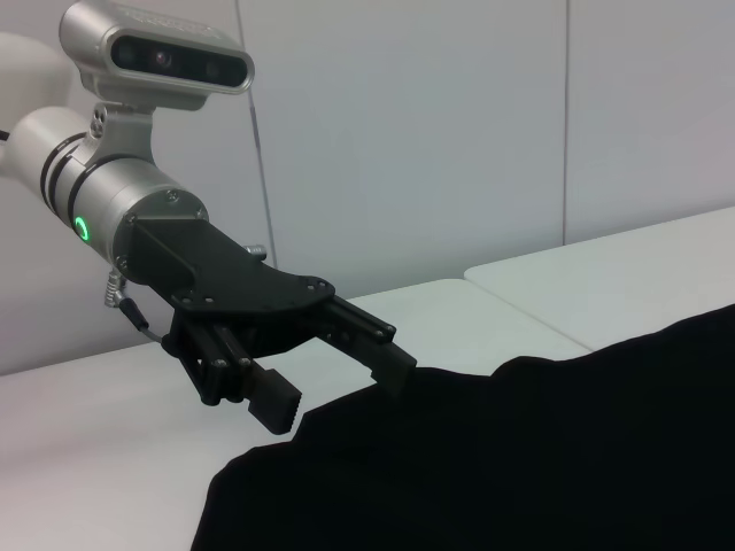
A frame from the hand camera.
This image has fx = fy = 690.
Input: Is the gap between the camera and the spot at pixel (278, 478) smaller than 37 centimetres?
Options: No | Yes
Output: No
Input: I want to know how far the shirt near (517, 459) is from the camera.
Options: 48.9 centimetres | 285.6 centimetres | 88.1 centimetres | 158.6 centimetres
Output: 48.9 centimetres
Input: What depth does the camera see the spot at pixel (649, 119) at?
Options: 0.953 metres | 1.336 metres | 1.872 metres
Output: 0.953 metres
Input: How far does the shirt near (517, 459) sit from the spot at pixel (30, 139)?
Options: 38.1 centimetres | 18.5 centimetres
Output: 38.1 centimetres
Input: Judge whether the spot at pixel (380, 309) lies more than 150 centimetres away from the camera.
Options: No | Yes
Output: No
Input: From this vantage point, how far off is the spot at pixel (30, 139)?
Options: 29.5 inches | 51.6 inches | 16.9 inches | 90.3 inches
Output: 16.9 inches
